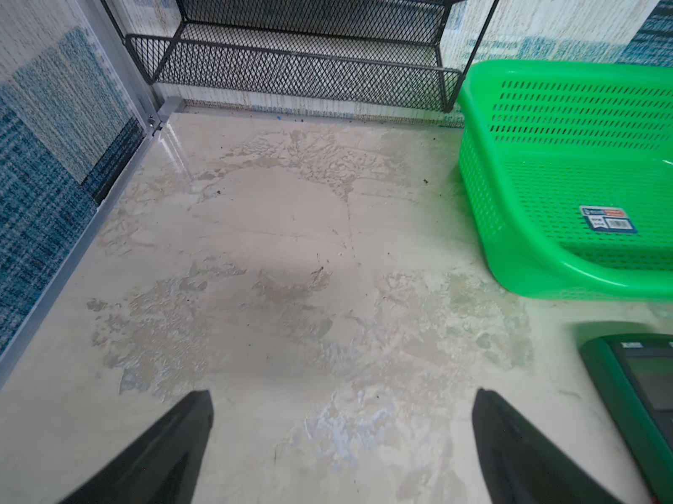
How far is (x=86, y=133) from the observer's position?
351 mm

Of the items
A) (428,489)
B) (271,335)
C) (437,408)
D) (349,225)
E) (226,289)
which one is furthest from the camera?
(349,225)

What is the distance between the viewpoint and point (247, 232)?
297 mm

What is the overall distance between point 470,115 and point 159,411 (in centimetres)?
34.1

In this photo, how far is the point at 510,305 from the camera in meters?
0.260

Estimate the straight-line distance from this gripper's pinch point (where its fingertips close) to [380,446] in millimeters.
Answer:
138

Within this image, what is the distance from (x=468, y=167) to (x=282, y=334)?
0.245m

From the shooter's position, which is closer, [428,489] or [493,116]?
[428,489]

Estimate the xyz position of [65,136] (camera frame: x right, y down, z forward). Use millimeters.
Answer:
(-306, -123, 327)

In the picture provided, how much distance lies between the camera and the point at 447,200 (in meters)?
0.327

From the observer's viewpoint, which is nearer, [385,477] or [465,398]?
[385,477]

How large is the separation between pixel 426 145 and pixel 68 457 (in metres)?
0.443

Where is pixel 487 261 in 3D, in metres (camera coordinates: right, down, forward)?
(0.147, 0.008, 0.269)

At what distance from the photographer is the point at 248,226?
0.301 metres

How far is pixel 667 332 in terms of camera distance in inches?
9.72

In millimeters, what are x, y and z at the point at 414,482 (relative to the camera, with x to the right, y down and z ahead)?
(53, 147, 193)

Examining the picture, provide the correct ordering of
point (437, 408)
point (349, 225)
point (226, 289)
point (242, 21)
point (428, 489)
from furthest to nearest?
1. point (242, 21)
2. point (349, 225)
3. point (226, 289)
4. point (437, 408)
5. point (428, 489)

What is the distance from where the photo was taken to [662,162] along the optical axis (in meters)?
0.357

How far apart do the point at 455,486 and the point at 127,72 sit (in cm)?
54.9

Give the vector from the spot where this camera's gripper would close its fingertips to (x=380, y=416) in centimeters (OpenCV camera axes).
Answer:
(2.9, 6.7, 11.7)

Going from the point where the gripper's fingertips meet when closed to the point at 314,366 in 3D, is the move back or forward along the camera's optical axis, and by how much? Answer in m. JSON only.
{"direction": "forward", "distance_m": 0.134}

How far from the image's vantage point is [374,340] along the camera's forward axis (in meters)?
0.242

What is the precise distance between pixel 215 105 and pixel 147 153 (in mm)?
115

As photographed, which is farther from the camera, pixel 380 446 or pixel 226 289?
pixel 226 289

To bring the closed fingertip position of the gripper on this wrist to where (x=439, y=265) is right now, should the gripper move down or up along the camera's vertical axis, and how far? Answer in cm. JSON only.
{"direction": "up", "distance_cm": 3.6}

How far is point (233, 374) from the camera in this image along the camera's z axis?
22.7cm

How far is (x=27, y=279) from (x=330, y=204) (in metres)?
0.311
